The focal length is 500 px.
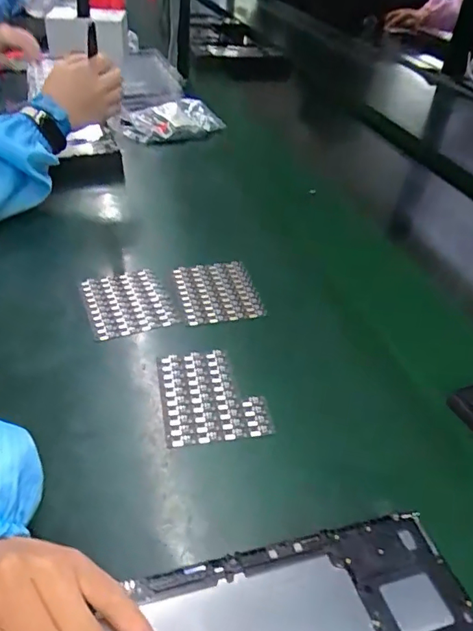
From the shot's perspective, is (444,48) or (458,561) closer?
(458,561)

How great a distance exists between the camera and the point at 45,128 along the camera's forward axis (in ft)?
2.097

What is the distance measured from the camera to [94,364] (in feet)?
1.407

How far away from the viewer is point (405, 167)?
35.37 inches

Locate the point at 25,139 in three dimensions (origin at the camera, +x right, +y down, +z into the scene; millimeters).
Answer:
(-249, -206, 604)

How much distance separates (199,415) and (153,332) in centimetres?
11.1

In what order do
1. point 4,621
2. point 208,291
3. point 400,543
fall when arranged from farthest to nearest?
1. point 208,291
2. point 400,543
3. point 4,621

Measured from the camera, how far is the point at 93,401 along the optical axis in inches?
15.62

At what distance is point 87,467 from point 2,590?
152 mm

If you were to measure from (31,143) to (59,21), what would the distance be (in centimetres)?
60.4

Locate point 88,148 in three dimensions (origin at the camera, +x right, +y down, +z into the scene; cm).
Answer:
(-21.8, -24.2, 75.3)

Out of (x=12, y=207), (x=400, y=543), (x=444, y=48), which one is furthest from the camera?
(x=444, y=48)

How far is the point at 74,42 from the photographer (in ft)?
3.398

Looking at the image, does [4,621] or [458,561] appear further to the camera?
[458,561]

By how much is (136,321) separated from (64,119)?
0.313 m

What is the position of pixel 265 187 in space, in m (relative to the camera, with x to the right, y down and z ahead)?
(0.048, -0.210, 0.855)

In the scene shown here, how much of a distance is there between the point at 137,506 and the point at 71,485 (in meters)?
0.049

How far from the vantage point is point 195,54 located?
1445mm

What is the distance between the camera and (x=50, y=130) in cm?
64.1

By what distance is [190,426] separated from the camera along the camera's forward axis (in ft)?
1.252

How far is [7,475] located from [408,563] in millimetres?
237

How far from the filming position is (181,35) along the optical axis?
1.002 meters

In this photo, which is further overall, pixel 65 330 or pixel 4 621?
pixel 65 330
